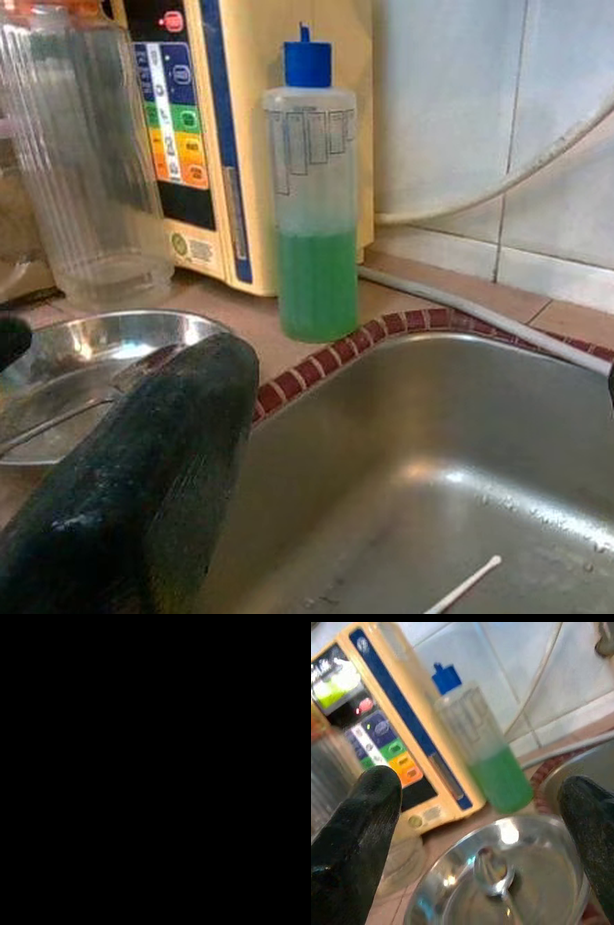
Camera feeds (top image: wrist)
Looking at this photo, what's the depth of the translucent plastic bottle at (315, 208)? Tell me briefly. 14.3 inches, roughly.
i wonder if the translucent plastic bottle at (315, 208) is wider than 1.3 inches
(Y/N) Y
Sanity check: how long is the translucent plastic bottle at (315, 208) really? Answer in a sentence. It's 7.6 inches long.
